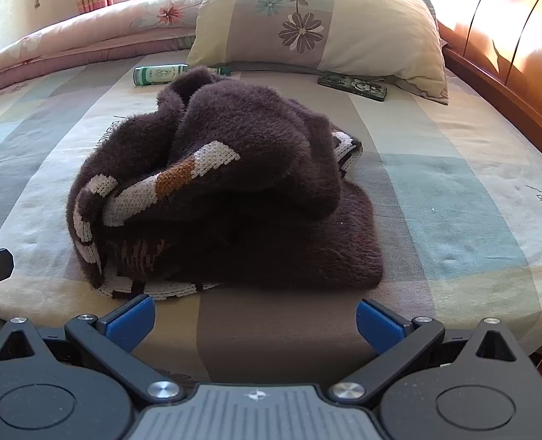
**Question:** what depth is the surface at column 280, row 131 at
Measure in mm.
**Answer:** 239 millimetres

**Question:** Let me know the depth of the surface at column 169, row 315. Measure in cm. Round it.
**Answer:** 27 centimetres

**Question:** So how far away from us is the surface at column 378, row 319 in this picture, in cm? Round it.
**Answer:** 11 centimetres

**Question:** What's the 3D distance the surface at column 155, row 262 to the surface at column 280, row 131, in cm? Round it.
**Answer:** 15 centimetres

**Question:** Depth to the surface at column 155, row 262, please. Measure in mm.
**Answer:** 261 millimetres

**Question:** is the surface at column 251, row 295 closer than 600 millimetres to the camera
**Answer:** Yep

